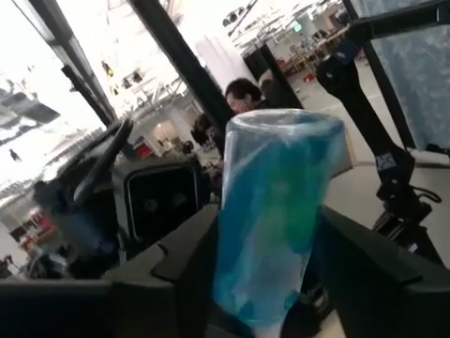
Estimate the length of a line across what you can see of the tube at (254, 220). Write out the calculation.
Real size ≈ 3.0 cm
Endpoints: (219, 218), (315, 226)
Size in pixels = √((315 − 219)² + (226 − 218)²) = 96 px
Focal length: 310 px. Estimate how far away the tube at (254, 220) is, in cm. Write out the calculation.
Depth = focal length × real size ÷ size in pixels = 310 × 3.0 ÷ 96 = 9.7 cm
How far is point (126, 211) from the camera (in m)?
0.177
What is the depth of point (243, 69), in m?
4.137
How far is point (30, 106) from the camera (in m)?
3.417
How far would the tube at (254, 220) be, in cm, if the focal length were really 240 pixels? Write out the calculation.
Depth = focal length × real size ÷ size in pixels = 240 × 3.0 ÷ 96 = 7.5 cm
